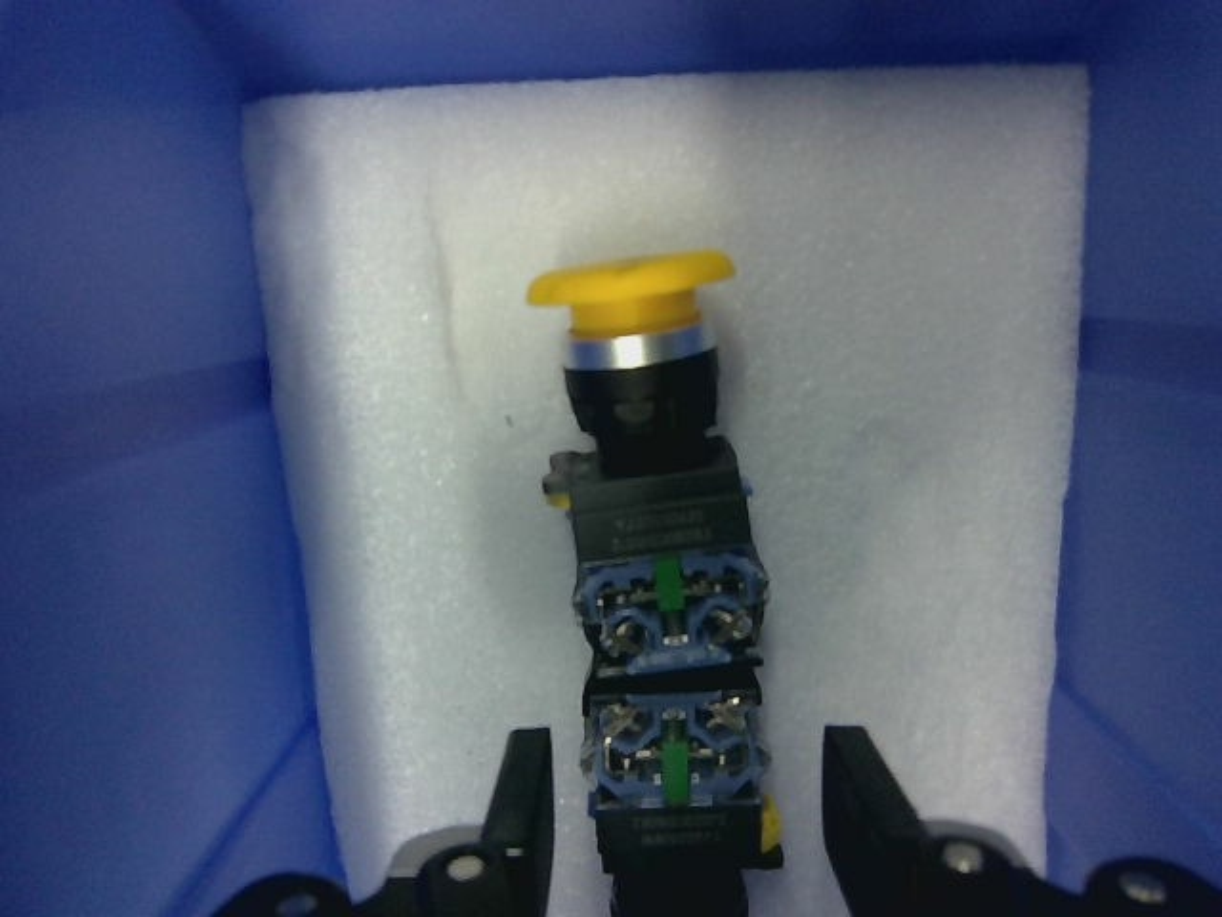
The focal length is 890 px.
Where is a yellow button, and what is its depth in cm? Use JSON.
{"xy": [634, 295], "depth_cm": 15.4}
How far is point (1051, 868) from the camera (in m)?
0.205
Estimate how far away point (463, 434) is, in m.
0.188
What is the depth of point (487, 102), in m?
0.178
